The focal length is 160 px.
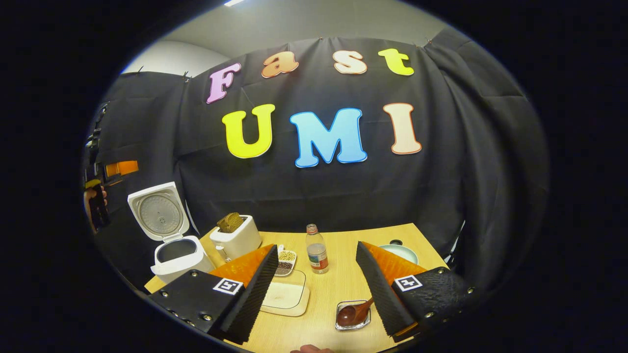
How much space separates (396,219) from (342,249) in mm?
391

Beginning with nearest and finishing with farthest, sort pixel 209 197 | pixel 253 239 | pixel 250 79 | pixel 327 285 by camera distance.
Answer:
1. pixel 327 285
2. pixel 253 239
3. pixel 250 79
4. pixel 209 197

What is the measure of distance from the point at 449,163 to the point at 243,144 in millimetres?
1155

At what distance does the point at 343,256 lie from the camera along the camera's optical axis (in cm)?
53.8

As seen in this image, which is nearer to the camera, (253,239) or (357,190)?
(253,239)

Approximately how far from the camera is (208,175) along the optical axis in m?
0.81

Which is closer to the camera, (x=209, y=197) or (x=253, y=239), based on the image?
(x=253, y=239)

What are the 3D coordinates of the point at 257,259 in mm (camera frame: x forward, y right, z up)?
(104, -46, -72)

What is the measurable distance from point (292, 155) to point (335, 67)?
2.056ft

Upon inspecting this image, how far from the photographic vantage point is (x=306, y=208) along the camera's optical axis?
0.81m

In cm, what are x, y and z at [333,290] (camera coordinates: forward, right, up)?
(36.7, 5.8, -38.8)

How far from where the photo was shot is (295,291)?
0.36 metres

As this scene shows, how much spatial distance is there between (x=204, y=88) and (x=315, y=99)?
2.531 ft

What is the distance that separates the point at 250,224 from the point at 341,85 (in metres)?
0.88

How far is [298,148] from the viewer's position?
2.494 feet

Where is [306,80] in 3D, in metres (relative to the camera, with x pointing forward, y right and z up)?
(0.693, -0.046, 0.604)

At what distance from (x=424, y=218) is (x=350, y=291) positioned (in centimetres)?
64.9

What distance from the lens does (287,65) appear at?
679 millimetres

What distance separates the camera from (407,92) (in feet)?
2.09

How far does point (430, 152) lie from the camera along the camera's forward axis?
0.67 metres

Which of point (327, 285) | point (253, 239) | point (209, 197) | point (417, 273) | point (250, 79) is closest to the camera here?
point (417, 273)

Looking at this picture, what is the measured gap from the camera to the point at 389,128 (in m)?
0.69

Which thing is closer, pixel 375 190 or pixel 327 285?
pixel 327 285
